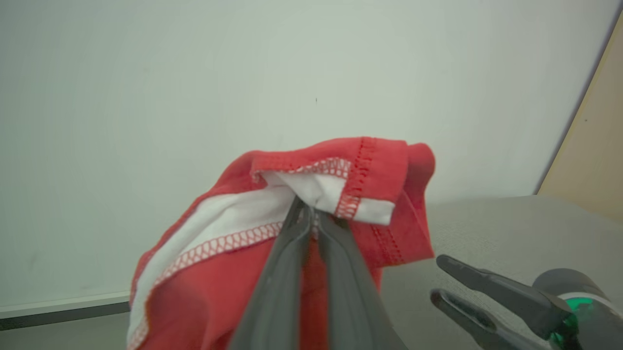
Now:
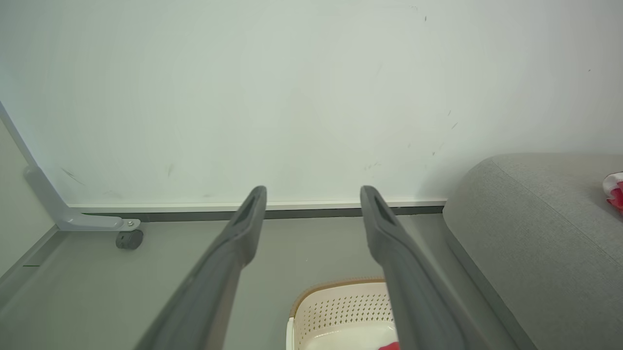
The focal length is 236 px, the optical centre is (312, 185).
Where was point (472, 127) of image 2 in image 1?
hidden
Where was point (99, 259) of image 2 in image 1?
out of view
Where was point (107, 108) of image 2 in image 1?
out of view
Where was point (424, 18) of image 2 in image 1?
[316, 100]
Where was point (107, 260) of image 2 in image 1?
out of view
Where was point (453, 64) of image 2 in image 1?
[346, 136]
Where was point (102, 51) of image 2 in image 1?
out of view
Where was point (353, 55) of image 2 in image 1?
[255, 129]
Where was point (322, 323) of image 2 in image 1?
out of view
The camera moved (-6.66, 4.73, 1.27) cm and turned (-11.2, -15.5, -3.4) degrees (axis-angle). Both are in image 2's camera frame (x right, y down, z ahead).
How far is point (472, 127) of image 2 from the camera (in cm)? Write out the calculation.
Match in image 1: hidden, so can't triangulate
Estimated depth ≈ 65.9 cm
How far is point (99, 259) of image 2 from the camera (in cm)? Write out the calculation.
Match in image 1: out of view, so can't triangulate
Estimated depth ≈ 59.2 cm
